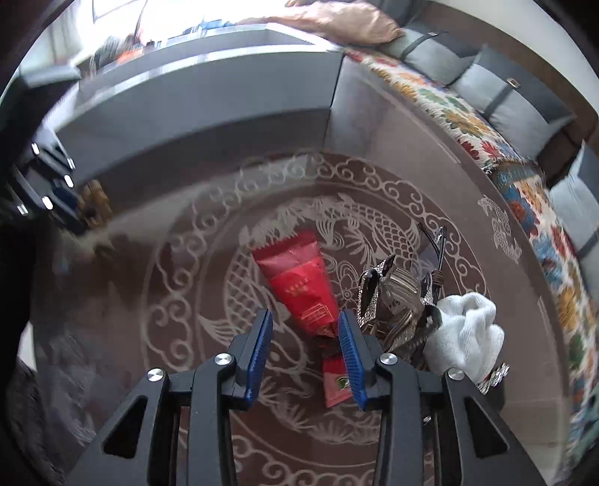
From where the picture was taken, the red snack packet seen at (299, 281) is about 5 inches away.
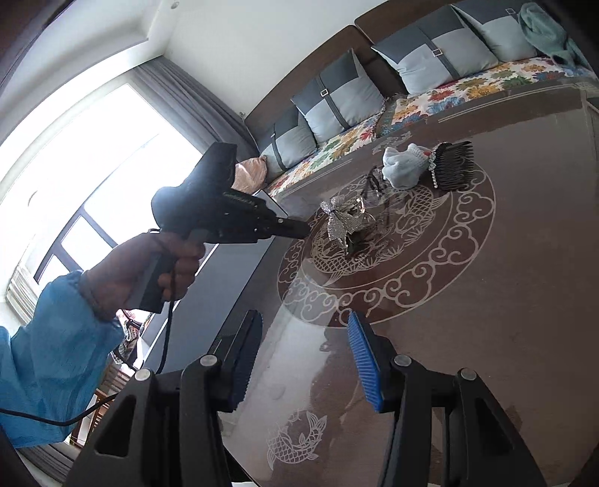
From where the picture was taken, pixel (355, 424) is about 6 inches away.
